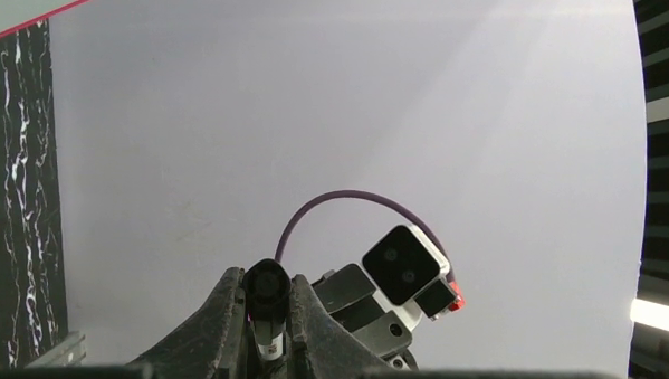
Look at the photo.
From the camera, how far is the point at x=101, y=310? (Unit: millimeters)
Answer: 741 mm
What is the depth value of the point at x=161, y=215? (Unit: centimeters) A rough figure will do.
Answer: 77 cm
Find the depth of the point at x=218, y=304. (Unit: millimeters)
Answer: 110 mm
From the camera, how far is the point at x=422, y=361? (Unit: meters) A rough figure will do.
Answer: 0.83 m
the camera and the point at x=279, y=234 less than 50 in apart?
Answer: Yes
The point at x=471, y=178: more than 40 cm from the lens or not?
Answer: Yes
